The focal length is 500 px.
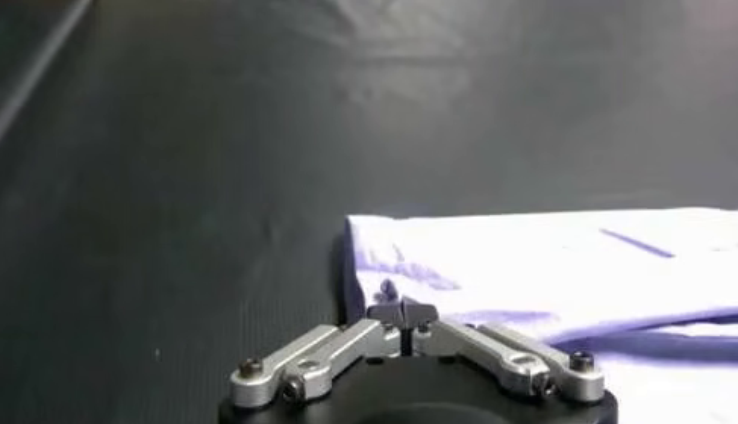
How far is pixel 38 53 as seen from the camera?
0.450m

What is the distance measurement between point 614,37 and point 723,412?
17.11 inches

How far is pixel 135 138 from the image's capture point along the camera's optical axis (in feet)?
1.239

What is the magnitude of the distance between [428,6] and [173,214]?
38.8cm

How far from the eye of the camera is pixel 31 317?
0.897 ft

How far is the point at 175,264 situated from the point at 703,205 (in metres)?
0.370

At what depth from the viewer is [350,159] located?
14.70 inches

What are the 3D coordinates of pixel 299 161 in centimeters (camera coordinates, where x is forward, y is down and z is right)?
(37.0, -3.8, -5.1)

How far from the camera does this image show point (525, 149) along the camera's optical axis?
0.393 metres

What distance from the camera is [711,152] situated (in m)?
0.406

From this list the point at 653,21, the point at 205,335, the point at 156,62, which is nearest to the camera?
the point at 205,335

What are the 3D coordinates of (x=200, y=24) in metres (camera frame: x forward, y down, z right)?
(0.505, -0.191, -0.172)

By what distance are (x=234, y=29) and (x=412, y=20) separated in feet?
0.625

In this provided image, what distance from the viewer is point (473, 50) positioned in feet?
1.634

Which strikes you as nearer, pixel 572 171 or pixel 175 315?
pixel 175 315

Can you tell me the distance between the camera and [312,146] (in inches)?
15.07

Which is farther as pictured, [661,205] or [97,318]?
[661,205]

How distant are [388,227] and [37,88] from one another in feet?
1.082

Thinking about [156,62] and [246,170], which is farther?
[156,62]

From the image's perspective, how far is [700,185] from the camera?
375 millimetres

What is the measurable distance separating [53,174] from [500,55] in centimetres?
40.5

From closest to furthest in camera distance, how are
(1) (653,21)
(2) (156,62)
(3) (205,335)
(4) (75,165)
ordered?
(3) (205,335), (4) (75,165), (2) (156,62), (1) (653,21)

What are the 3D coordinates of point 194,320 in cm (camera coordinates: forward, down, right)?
(27.6, 5.9, -9.5)
